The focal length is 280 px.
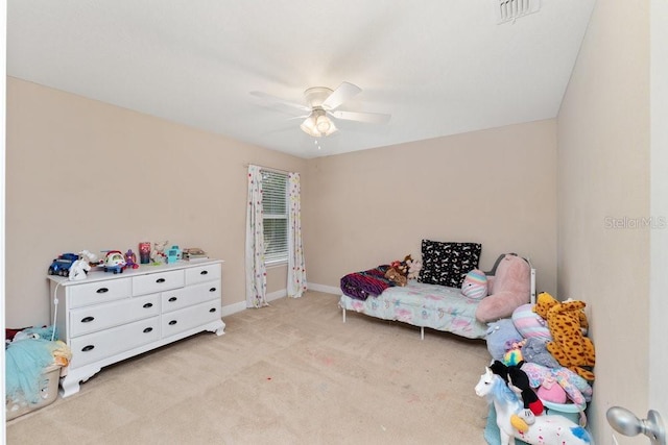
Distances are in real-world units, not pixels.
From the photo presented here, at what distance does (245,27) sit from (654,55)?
1.79 m

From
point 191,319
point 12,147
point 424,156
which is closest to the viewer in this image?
point 12,147

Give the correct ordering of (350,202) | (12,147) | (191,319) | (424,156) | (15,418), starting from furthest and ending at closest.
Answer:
(350,202), (424,156), (191,319), (12,147), (15,418)

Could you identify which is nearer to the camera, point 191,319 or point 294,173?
point 191,319

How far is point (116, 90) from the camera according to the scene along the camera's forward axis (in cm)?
242

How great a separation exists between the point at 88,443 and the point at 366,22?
2.88 metres

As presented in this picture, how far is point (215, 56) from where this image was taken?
6.36ft

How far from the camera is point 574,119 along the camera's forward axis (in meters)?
2.06

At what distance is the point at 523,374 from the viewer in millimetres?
1516

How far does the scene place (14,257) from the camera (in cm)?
218

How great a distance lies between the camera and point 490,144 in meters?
3.42

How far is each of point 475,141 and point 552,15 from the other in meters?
2.05

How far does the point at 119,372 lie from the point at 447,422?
2.56 m

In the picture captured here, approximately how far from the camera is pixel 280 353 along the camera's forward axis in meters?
2.66

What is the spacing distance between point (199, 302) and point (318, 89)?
2.41 meters

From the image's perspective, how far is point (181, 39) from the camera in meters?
1.75

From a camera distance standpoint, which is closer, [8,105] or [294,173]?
[8,105]

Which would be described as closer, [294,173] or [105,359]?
[105,359]

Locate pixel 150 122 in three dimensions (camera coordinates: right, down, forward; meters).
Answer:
(-1.95, -1.07, 3.01)

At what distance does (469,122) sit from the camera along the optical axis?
3.21 meters

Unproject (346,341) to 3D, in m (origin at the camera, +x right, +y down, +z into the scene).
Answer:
(0.13, 1.24, 2.95)

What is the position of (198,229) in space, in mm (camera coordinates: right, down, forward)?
(-1661, 90, 3479)

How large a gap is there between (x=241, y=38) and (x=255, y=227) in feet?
8.71
